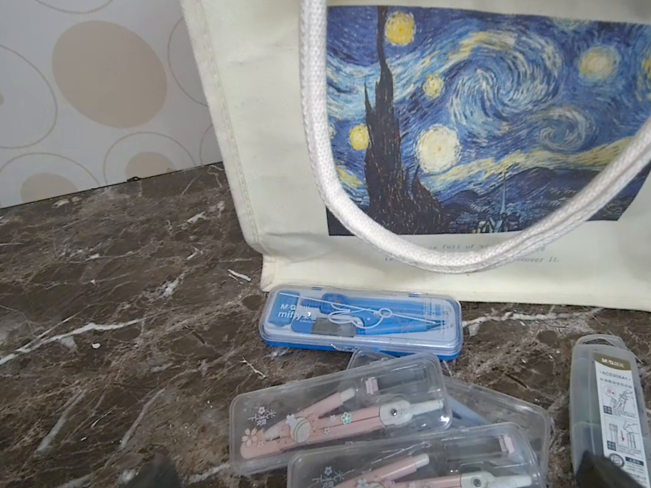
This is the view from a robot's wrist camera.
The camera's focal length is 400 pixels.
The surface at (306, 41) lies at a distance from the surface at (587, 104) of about 0.172 m.
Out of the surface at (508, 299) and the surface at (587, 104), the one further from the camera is the surface at (508, 299).
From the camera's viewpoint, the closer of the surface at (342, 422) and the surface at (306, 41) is the surface at (306, 41).
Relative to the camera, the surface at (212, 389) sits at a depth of 0.299 m.
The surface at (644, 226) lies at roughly 0.278 m from the camera.
